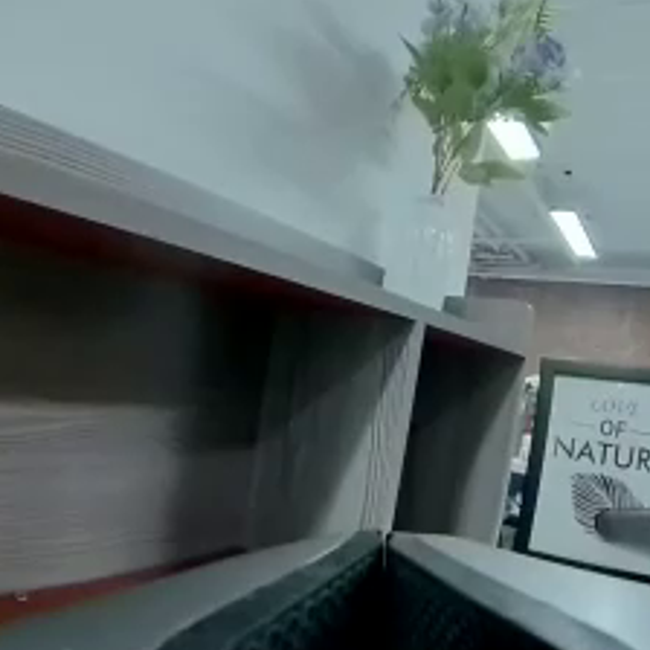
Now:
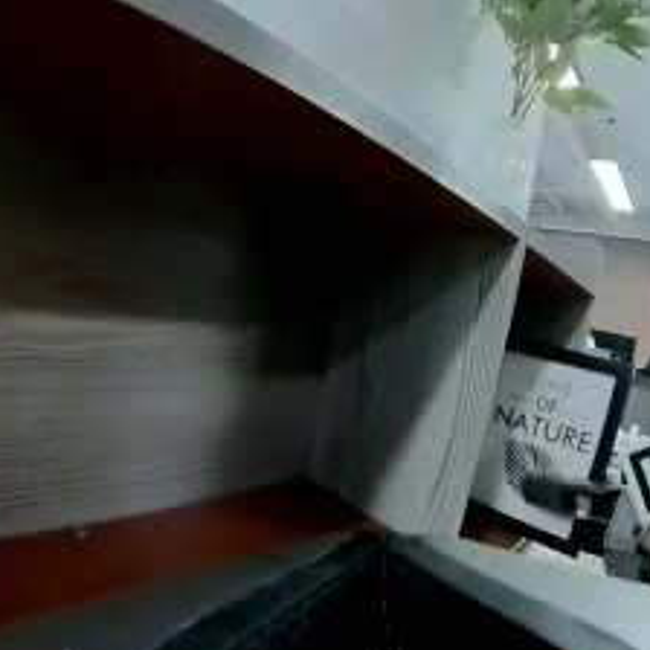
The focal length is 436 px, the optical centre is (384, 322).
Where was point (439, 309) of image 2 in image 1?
[350, 387]
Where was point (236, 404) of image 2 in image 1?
[168, 479]
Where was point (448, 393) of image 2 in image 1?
[360, 465]
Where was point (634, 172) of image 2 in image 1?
[593, 220]
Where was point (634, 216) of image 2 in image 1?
[597, 261]
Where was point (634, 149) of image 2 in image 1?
[591, 197]
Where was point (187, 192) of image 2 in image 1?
[112, 290]
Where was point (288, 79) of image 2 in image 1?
[145, 229]
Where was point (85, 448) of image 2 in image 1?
[26, 521]
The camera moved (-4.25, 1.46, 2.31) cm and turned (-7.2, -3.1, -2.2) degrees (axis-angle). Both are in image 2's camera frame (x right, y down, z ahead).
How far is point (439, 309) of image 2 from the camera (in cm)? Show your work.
Match in image 1: (350, 387)
Lens distortion: small
Corrected for the turn = (350, 387) rotated by (7.2, 3.1, 2.2) degrees = (373, 331)
Disparity in x = 373 - 439 = -66 px
Pixels from centre = 373 - 384 = -11 px
Depth = (focal length × move right - pixels from centre × move ahead) / disparity = (436 × (-4.25) - (-11) × 2.31) / (-66) = (-1853 - (-25.41)) / (-66) = -1827.59 / (-66) = 27.7 cm
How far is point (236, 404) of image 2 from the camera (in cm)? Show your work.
Match in image 1: (168, 479)
Lens distortion: too large to triangulate
Estimated depth ≈ 27.0 cm
